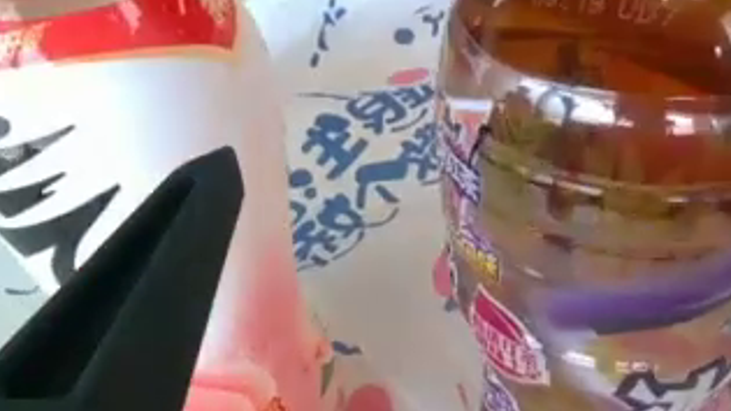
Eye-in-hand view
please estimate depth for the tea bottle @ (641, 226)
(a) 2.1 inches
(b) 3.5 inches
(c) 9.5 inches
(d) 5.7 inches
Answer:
b
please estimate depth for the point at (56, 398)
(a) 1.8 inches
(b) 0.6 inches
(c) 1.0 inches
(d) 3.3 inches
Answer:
d
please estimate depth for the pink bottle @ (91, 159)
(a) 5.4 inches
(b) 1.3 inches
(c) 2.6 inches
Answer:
a
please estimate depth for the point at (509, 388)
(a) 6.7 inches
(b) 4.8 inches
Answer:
b
